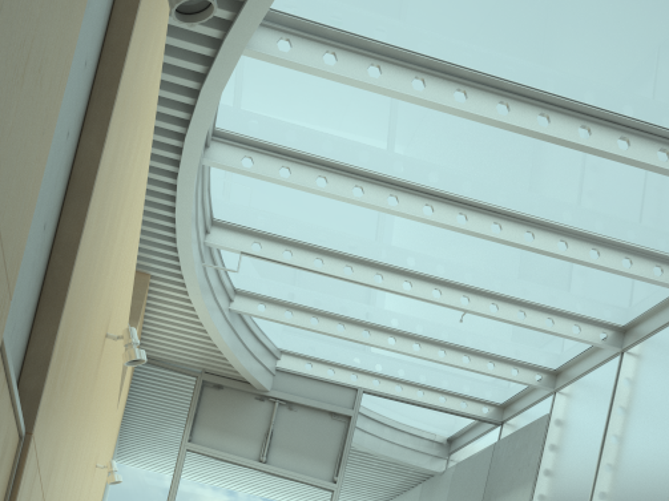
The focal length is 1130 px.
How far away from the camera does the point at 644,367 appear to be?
11304 millimetres

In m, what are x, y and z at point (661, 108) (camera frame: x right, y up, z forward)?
(2.18, 0.87, 8.41)

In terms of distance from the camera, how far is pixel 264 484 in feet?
46.3

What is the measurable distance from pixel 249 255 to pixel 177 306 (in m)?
1.35

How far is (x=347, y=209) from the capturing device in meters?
10.7

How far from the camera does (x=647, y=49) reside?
25.9 ft

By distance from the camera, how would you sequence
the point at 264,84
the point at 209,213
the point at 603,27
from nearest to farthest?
the point at 603,27 < the point at 264,84 < the point at 209,213

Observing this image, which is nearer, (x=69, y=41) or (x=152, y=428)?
(x=69, y=41)

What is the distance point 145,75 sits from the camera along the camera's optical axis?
4.58 metres

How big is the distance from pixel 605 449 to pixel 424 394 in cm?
387

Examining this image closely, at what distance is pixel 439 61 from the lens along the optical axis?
8.40 metres

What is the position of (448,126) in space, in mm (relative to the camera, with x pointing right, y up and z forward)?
(830, 828, 9136)

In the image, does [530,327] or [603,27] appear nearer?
[603,27]

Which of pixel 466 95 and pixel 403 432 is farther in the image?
pixel 403 432

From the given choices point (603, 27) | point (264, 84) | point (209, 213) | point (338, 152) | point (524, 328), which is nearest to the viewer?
point (603, 27)

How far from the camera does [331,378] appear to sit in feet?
48.5

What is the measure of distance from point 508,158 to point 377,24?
69.1 inches

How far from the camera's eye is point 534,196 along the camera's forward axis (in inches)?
388

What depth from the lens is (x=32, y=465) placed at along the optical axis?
3.35 m

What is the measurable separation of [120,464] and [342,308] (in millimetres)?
3357

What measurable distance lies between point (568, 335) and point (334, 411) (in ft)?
12.4

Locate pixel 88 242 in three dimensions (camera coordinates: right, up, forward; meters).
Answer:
(-0.74, 0.02, 3.65)

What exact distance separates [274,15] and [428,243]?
3.31 m
